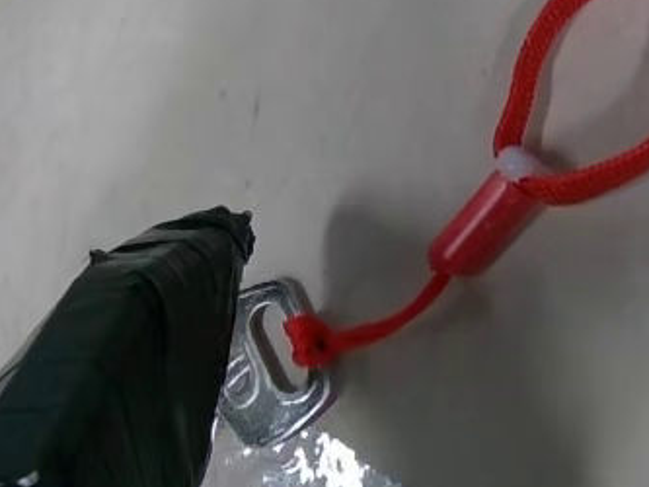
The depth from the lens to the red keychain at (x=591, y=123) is 0.10 meters.
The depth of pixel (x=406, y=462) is 0.11 meters.
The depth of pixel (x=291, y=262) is 0.12 meters.
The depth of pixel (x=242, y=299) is 0.12 meters.
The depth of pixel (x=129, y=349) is 0.07 meters.
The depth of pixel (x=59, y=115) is 0.15 meters.
